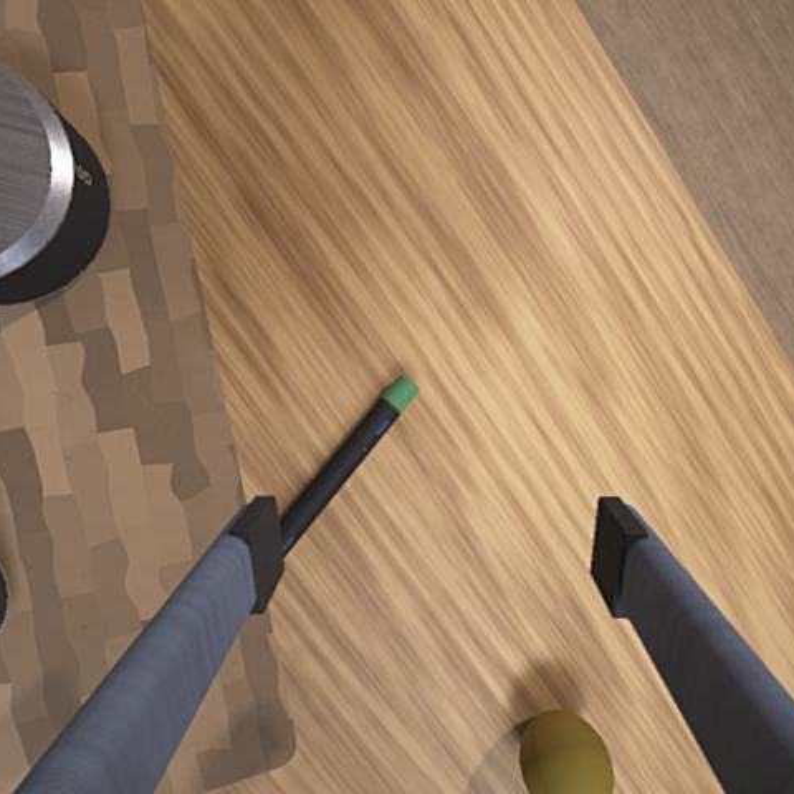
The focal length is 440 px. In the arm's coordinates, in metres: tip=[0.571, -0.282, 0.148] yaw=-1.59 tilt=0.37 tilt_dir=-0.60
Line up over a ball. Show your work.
Ball: pixel (564, 756)
Going straight down, the gripper lands at: (395, 478)
Error right in the image ≈ 0.066 m
Error up in the image ≈ -0.112 m
Image right, in the arm's axes = (cos(yaw), sin(yaw)) = (cos(-1.59), sin(-1.59)) = (-0.019, -1.000)
Image up, in the arm's axes = (-sin(yaw), cos(yaw)) = (1.000, -0.019)
Move = error right * image right + error up * image up = 0.066 * (-0.019, -1.000) + (-0.112) * (1.000, -0.019) = (-0.113, -0.064) m
Goal = tip + move = (0.571, -0.282) + (-0.113, -0.064) = (0.458, -0.346) m
Distance to move = sqrt((-0.113)^2 + (-0.064)^2) = 0.130 m
Lined up already (within 0.02 m)? 0.130 >= 0.02, so no
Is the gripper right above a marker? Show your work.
Marker: pixel (346, 460)
Going straight down, the gripper lands at: (395, 478)
Error right in the image ≈ -0.022 m
Error up in the image ≈ 0.011 m
Image right, in the arm's axes = (cos(yaw), sin(yaw)) = (cos(-1.59), sin(-1.59)) = (-0.019, -1.000)
Image up, in the arm's axes = (-sin(yaw), cos(yaw)) = (1.000, -0.019)
Move = error right * image right + error up * image up = -0.022 * (-0.019, -1.000) + 0.011 * (1.000, -0.019) = (0.011, 0.022) m
Goal = tip + move = (0.571, -0.282) + (0.011, 0.022) = (0.582, -0.260) m
Distance to move = sqrt(0.011^2 + 0.022^2) = 0.025 m
Lined up (within 0.02 m)? 0.025 >= 0.02, so no
